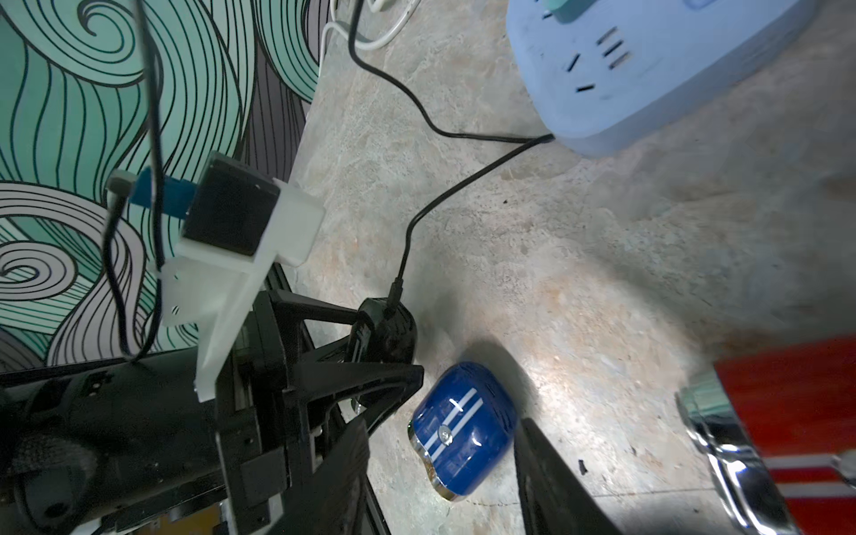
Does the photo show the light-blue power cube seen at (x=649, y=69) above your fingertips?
Yes.

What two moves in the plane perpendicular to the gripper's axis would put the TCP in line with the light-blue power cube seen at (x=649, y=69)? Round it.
It's 3 inches to the right and 4 inches up.

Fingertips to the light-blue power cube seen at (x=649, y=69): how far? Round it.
6 inches in a straight line.

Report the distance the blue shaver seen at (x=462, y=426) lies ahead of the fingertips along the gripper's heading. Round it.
I'd say 2 inches.

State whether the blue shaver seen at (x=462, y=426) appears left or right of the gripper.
Right.

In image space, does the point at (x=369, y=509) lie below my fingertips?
Yes.

